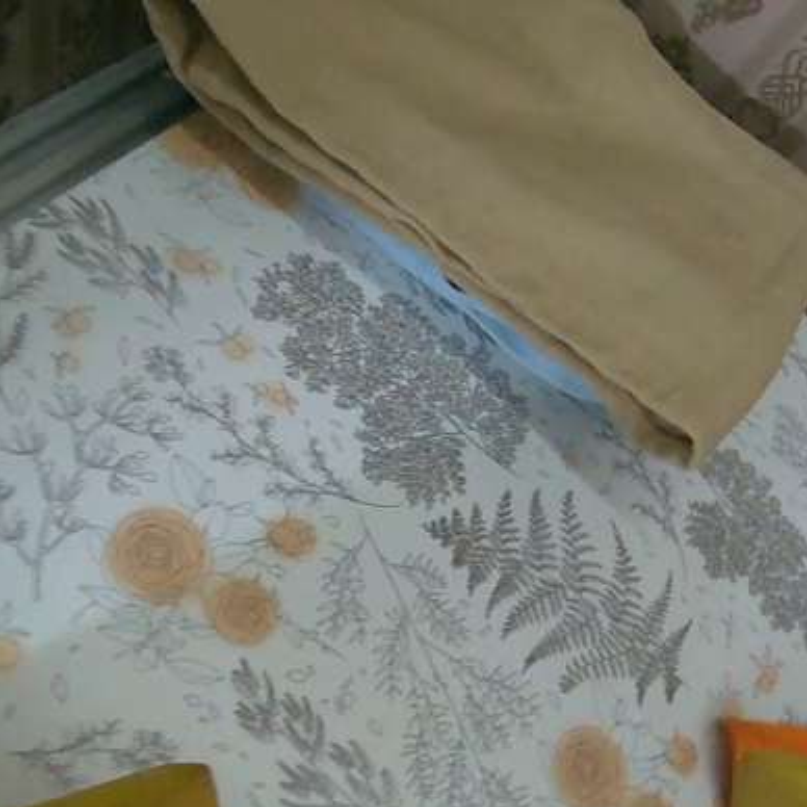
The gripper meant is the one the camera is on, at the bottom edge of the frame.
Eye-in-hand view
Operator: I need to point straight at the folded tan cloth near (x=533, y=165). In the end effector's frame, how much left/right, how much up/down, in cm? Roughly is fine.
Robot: 3 cm to the right, then 5 cm up
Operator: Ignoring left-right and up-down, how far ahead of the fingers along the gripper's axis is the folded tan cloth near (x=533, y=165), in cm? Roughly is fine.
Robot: 35 cm
